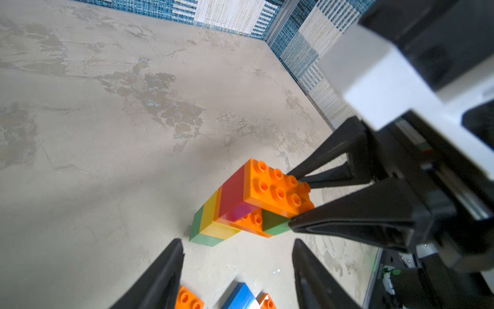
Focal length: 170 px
Prompt: Nearer to the end effector: the orange brick seen at (187,298) or the green brick seen at (275,222)?
Response: The green brick.

